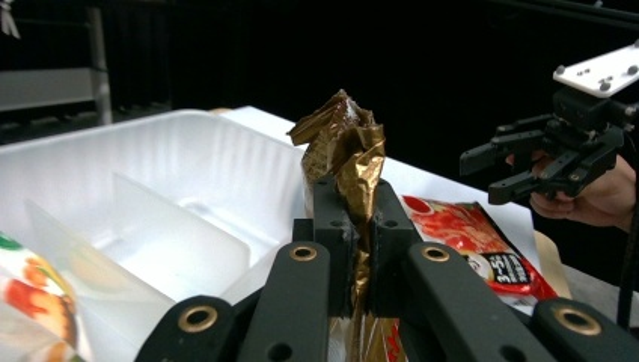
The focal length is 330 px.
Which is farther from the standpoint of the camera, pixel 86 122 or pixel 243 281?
pixel 86 122

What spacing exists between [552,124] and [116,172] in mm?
388

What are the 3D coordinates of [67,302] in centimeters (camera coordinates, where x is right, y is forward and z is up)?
(-12.5, 16.1, -6.0)

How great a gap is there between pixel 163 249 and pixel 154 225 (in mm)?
21

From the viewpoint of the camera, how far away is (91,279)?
182mm

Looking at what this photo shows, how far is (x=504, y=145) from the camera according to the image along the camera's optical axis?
1.093 feet

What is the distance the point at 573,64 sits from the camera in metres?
0.976

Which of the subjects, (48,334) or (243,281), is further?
(243,281)

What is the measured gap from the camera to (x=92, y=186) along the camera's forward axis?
0.232 m

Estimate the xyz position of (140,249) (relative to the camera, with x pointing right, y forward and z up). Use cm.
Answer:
(-14.0, 25.4, -5.3)

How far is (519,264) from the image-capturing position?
0.923 feet

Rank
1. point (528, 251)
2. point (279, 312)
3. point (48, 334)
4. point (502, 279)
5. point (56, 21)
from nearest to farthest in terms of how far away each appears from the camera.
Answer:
1. point (279, 312)
2. point (48, 334)
3. point (502, 279)
4. point (528, 251)
5. point (56, 21)

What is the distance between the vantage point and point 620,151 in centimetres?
30.0

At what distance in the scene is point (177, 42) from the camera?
136.3 cm

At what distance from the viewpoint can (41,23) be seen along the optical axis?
1.358 metres

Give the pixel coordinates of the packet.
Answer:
(342, 144)

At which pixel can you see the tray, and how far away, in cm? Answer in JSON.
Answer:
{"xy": [166, 172], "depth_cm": 28.8}

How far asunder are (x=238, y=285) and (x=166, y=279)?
0.082 m

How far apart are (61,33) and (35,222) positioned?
1.712 meters
